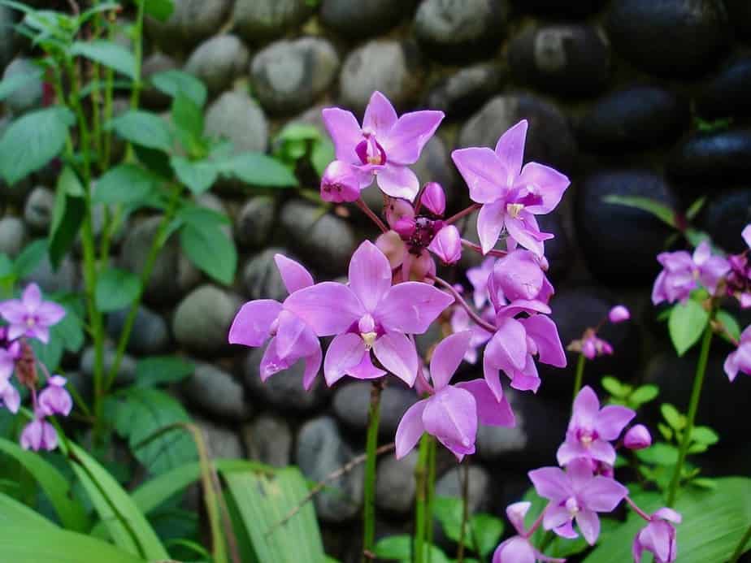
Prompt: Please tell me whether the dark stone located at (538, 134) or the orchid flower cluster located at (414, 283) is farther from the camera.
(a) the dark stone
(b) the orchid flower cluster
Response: a

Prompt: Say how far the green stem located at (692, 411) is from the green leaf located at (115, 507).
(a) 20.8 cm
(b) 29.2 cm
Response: a

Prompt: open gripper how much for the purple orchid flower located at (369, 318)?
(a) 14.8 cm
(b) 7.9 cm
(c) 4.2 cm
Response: c

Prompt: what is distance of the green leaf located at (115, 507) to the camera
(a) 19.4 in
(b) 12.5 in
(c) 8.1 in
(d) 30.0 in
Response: b

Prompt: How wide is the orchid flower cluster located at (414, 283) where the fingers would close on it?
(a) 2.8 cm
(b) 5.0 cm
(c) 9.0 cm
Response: c

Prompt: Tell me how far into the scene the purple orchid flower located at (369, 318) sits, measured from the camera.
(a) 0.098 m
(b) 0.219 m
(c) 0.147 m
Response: b

